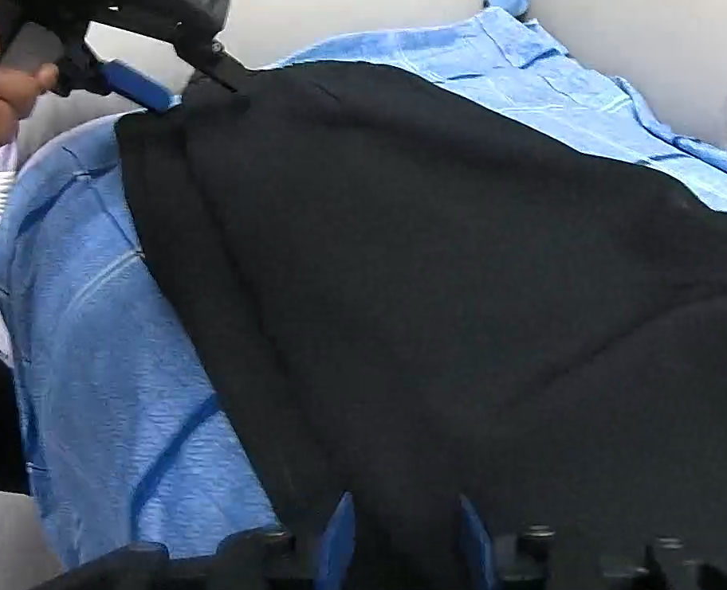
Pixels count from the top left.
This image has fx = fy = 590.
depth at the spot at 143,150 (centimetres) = 30.7
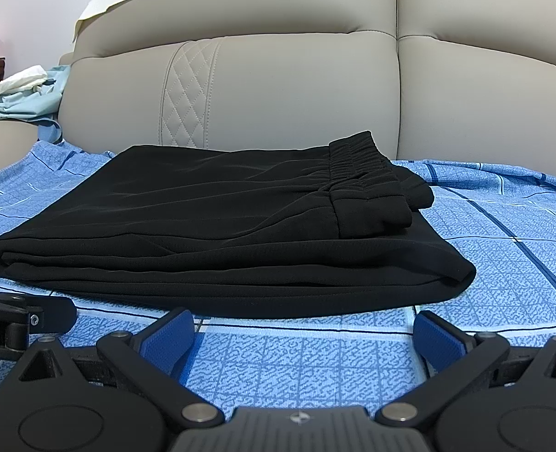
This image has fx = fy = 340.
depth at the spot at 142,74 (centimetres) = 54.1
